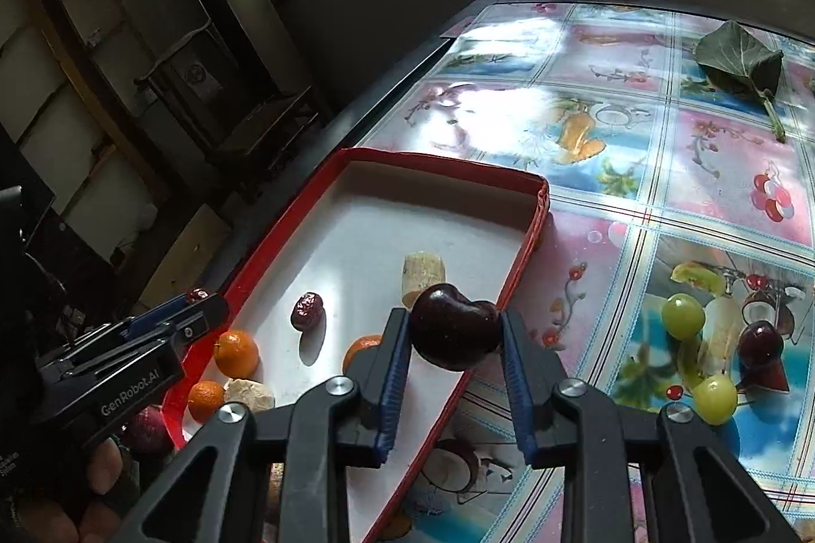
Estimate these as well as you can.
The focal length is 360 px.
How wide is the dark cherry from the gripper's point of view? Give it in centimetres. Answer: Width-wise, the dark cherry comes in at 3.0 centimetres.
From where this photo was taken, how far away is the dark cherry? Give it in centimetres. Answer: The distance between the camera and the dark cherry comes out to 11.0 centimetres.
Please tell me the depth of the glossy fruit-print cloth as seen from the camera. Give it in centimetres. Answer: From the viewpoint of this photo, the glossy fruit-print cloth is 21.1 centimetres away.
